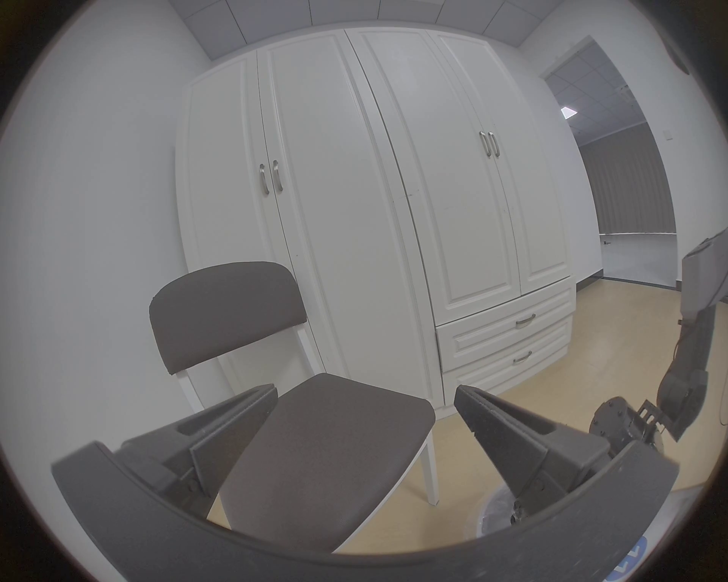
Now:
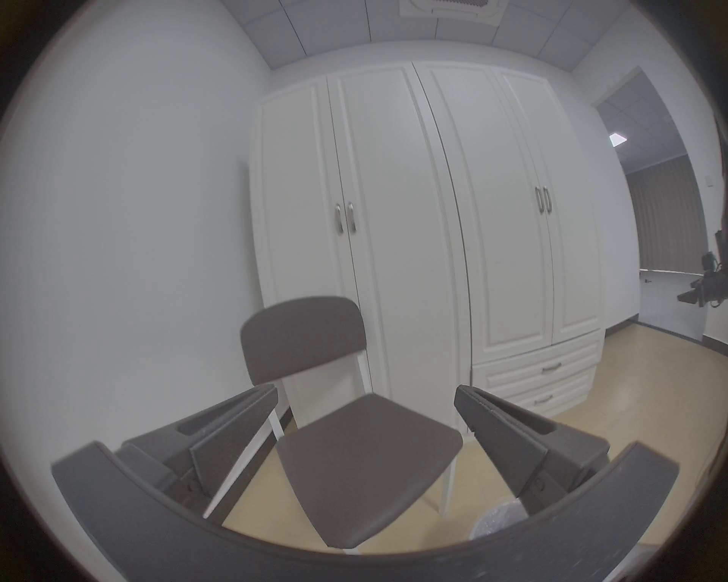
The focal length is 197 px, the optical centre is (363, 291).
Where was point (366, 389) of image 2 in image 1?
[315, 367]
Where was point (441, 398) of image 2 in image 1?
[406, 369]
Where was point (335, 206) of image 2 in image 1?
[260, 167]
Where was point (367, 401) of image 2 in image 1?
[319, 382]
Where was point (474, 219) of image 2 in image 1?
[413, 165]
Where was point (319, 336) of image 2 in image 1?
[244, 307]
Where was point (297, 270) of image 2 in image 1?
[225, 243]
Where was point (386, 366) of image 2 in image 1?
[337, 340]
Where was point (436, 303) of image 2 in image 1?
[382, 258]
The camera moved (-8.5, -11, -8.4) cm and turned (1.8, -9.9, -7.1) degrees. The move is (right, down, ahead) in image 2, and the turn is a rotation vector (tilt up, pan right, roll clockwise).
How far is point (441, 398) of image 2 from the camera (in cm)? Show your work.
Match in image 1: (406, 369)
Lens distortion: too large to triangulate
Depth by eye ≈ 70.9 cm
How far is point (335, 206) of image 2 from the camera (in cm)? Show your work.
Match in image 1: (260, 167)
Lens distortion: too large to triangulate
Depth by eye ≈ 67.2 cm
